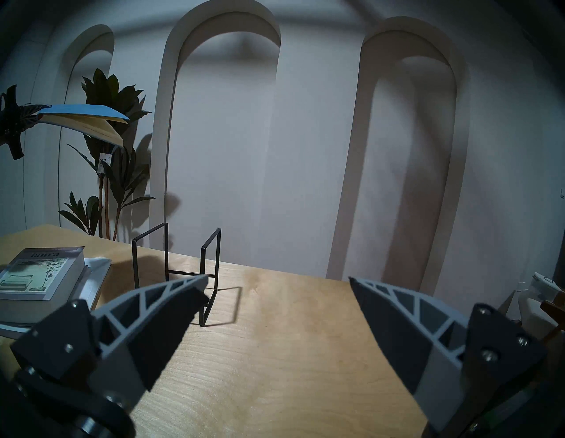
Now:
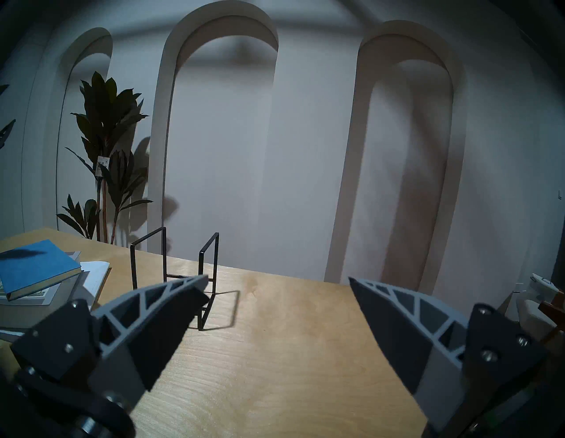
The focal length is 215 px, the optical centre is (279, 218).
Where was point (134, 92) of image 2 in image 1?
[136, 89]
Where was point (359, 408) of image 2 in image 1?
[361, 405]
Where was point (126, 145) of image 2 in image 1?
[128, 142]
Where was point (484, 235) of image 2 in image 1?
[487, 233]
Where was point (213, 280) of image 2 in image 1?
[215, 276]
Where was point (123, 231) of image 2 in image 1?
[125, 227]
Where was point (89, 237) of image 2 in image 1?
[92, 233]
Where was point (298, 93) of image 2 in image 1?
[300, 90]
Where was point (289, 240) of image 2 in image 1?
[291, 237]
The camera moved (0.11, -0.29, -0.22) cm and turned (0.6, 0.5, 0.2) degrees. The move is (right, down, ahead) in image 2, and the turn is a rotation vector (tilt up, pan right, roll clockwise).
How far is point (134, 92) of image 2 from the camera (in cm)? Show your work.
Same point in image 1: (136, 89)
Lens distortion: too large to triangulate
Depth ≈ 131.5 cm
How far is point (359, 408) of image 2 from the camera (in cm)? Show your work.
Same point in image 1: (361, 405)
Lens distortion: too large to triangulate
Depth ≈ 22.9 cm
